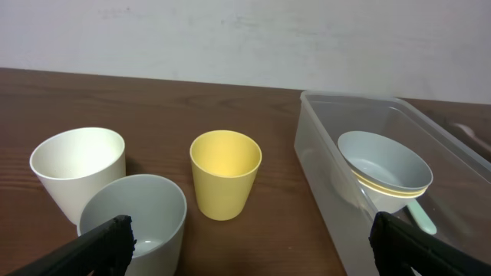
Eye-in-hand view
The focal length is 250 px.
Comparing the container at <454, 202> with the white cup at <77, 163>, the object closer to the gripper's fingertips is the white cup.
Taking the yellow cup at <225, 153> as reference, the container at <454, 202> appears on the right side in the photo.
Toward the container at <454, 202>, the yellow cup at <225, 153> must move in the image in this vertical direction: down.
